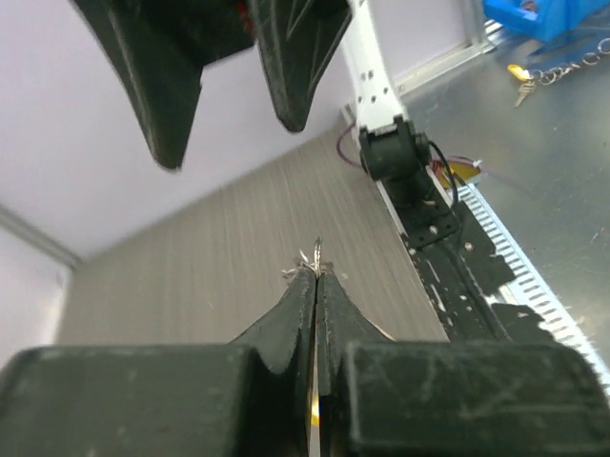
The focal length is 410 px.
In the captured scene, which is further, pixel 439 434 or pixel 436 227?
pixel 436 227

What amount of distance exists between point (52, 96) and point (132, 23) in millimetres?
671

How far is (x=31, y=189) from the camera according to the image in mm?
857

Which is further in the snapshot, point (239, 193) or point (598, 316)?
point (239, 193)

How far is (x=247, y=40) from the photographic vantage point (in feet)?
0.734

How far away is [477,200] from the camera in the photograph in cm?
57.5

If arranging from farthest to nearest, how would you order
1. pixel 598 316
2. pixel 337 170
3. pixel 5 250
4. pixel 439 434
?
pixel 5 250 → pixel 337 170 → pixel 598 316 → pixel 439 434

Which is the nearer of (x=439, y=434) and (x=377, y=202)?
(x=439, y=434)

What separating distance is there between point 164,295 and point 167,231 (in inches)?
6.69

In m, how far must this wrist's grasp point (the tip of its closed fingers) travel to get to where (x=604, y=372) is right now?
0.398

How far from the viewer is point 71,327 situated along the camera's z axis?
0.833 m

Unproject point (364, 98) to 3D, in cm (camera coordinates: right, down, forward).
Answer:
(7.6, -16.5, 51.9)

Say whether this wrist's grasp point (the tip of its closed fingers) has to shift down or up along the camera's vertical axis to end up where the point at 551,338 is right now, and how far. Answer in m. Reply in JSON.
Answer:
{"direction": "down", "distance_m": 0.099}

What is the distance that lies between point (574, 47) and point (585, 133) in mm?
205

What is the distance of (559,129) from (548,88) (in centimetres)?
10.0

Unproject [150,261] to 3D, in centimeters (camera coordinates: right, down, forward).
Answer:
(-31.4, 6.7, 84.8)

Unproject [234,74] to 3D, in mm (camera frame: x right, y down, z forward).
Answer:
(-127, -282, 760)

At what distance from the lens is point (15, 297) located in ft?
2.767

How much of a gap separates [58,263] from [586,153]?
3.485 ft

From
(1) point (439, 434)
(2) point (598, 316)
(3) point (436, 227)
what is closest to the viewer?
(1) point (439, 434)

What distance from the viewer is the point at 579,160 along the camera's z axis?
1.762ft

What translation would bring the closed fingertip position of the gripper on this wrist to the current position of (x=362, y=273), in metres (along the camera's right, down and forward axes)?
(0.080, 0.047, 0.443)

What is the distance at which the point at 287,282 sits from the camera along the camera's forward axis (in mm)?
648

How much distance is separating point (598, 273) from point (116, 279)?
0.830 m

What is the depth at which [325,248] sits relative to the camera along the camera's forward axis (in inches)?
25.76

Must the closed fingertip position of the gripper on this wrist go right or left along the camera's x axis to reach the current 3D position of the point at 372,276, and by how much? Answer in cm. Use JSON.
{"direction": "right", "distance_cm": 9.3}

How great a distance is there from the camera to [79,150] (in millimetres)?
816
